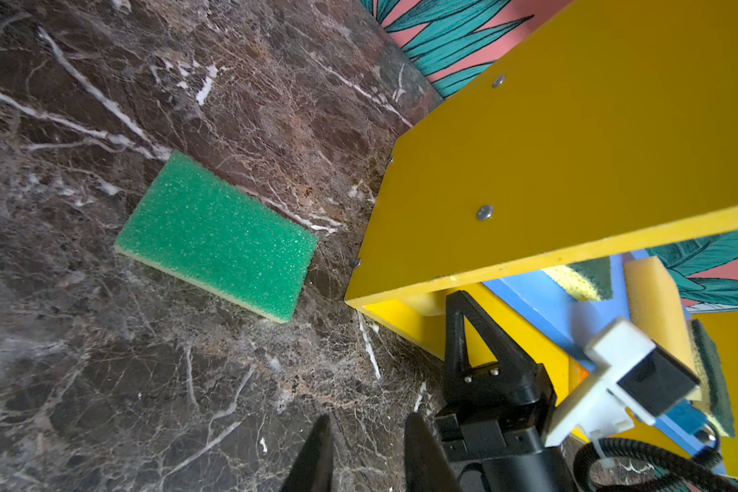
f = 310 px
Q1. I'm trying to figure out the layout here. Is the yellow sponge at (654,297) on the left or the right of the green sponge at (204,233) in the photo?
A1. right

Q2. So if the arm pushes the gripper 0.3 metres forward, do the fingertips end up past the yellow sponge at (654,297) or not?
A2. yep

